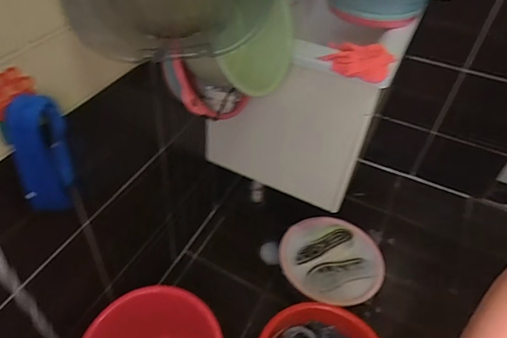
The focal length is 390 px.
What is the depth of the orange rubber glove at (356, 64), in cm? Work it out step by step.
Edges: (320, 56), (389, 74)
True size ≈ 17.2 cm
Apparent size = √((389 - 320)² + (74 - 56)²) = 71 px
Depth = focal length × true size / apparent size = 390 × 17.2 / 71 = 94.5 cm
